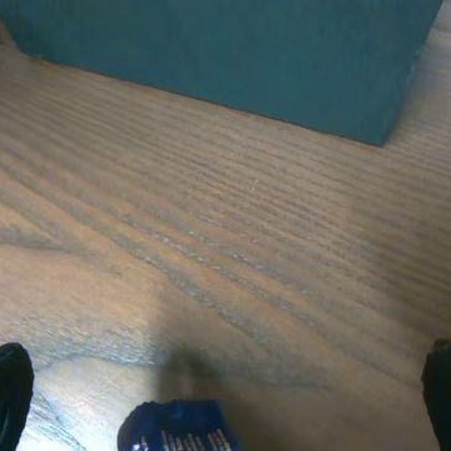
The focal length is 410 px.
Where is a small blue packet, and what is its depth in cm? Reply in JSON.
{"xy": [176, 425], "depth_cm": 11.8}
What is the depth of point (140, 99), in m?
0.208
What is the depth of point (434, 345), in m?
0.142
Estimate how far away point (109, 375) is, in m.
0.145
